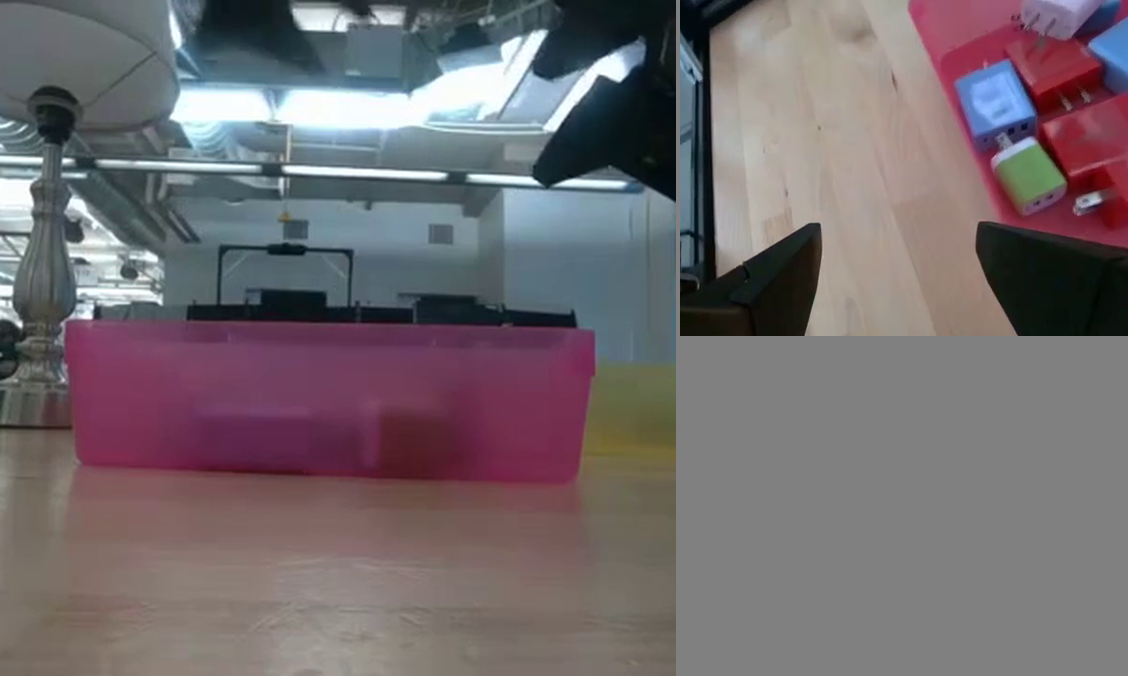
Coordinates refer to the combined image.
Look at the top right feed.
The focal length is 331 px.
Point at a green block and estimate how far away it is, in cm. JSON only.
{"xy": [1028, 176], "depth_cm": 20.8}
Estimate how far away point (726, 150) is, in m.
0.39
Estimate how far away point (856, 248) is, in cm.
27.1
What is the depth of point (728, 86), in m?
0.44
